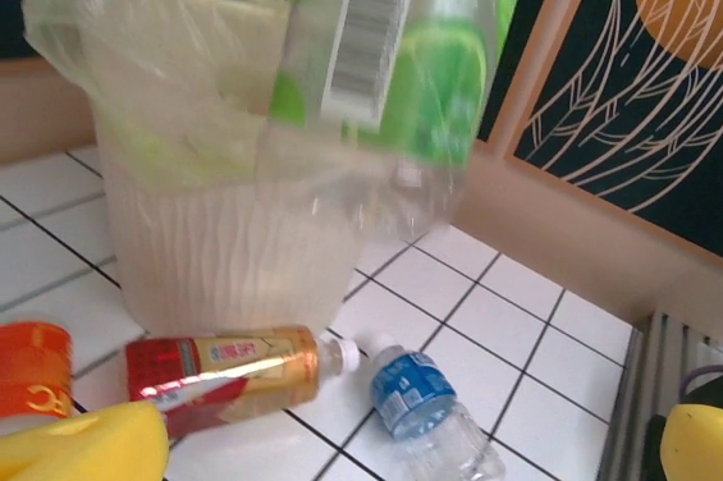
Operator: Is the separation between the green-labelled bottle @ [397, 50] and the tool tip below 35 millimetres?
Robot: no
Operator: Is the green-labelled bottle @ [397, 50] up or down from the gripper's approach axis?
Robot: up
